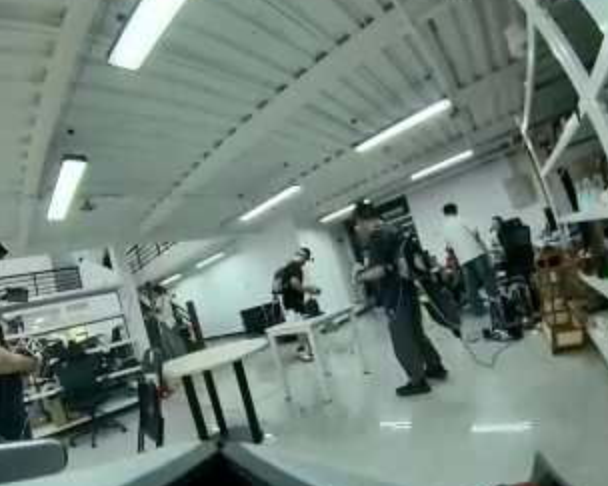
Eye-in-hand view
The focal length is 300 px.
From where the camera stands, is the surface at (x=181, y=421) or the surface at (x=227, y=39) closer? Answer in a sentence. -> In this photo, of the surface at (x=181, y=421) and the surface at (x=227, y=39), the one closer to the camera is the surface at (x=227, y=39).
By how much does the camera's distance to the surface at (x=237, y=227) exceed its distance to the surface at (x=469, y=335)? Roughly is fine. Answer in a sentence. -> Seen from the camera, the surface at (x=237, y=227) lies further off than the surface at (x=469, y=335) by about 1.4 m.
I'd like to know the distance between the surface at (x=193, y=93) and the surface at (x=237, y=227). Roughly is fine. Answer in a sentence. -> Between the surface at (x=193, y=93) and the surface at (x=237, y=227), the distance is 2.6 m.
Pick the farther one: the surface at (x=193, y=93) or the surface at (x=135, y=369). Answer in a sentence. -> Of the pair the surface at (x=193, y=93) and the surface at (x=135, y=369), the one farther out is the surface at (x=135, y=369).
How far off is the surface at (x=381, y=87) from whoever took this picture? Roughly is fine. Answer in a sentence. -> Relative to the camera, the surface at (x=381, y=87) sits at a depth of 3.3 m.
So how far is the surface at (x=381, y=87) from the surface at (x=469, y=335)? Roughly is fine. Answer in a sentence. -> The straight-line distance between the surface at (x=381, y=87) and the surface at (x=469, y=335) is 2.9 m.
